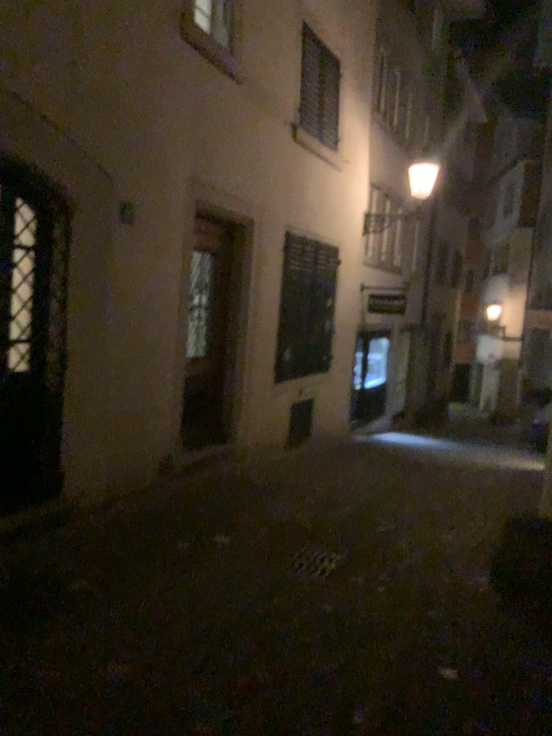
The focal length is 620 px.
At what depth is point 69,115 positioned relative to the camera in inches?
167

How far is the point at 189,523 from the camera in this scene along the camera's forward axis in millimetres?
4871

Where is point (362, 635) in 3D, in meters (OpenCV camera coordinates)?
(0.47, 1.49, 3.36)

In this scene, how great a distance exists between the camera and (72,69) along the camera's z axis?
13.6 feet

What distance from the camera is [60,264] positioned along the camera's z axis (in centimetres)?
454

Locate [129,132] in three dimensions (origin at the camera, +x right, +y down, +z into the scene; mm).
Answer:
(-1121, -1754, 4781)

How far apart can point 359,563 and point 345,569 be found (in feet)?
0.59

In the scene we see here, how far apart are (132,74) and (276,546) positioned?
374 centimetres

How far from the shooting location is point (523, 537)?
3.97m

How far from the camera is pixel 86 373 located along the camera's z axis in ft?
15.6

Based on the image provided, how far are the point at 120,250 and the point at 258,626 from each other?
301 centimetres

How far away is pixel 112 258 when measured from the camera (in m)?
4.86

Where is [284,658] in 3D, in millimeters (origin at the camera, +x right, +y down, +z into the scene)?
(48, 1479, 3074)

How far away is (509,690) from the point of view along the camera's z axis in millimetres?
2877

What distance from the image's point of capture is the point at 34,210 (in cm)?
432

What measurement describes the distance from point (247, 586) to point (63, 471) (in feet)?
5.70
